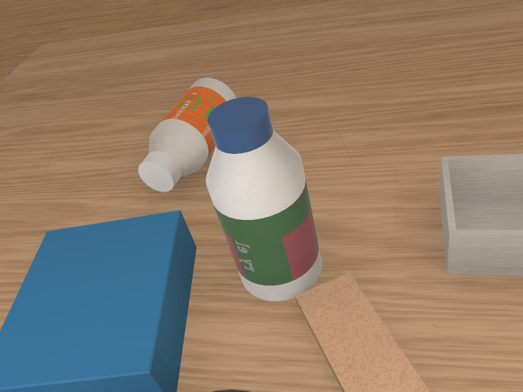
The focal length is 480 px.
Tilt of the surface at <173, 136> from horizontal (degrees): 35
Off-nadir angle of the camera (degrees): 50
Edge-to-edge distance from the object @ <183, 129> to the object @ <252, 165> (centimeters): 8.4
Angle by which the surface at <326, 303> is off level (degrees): 0
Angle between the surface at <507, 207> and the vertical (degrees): 90
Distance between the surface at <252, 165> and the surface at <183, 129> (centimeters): 15.5
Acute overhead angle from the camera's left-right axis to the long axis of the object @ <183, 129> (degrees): 69
